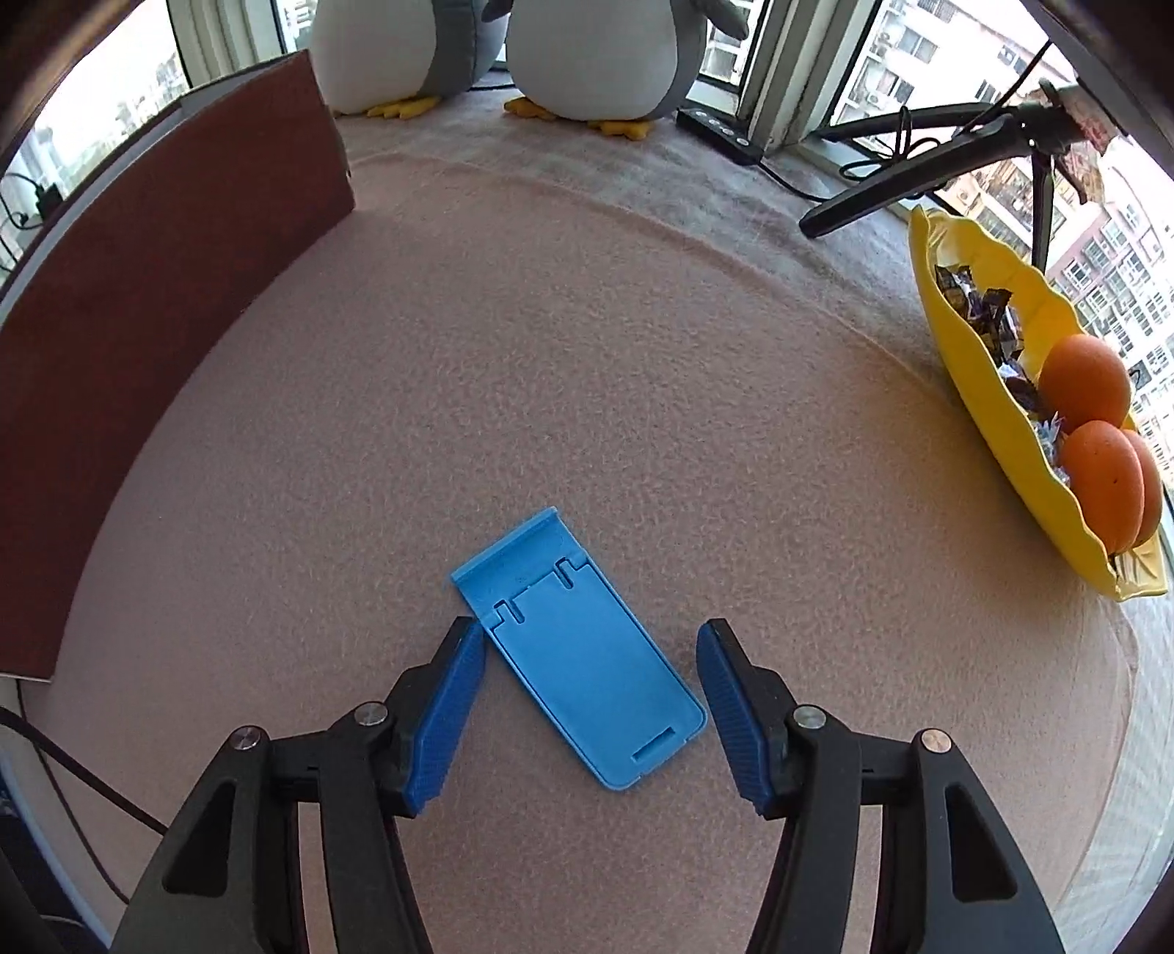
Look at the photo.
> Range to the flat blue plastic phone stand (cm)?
11.9 cm
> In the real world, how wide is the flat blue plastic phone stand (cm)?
3.7 cm
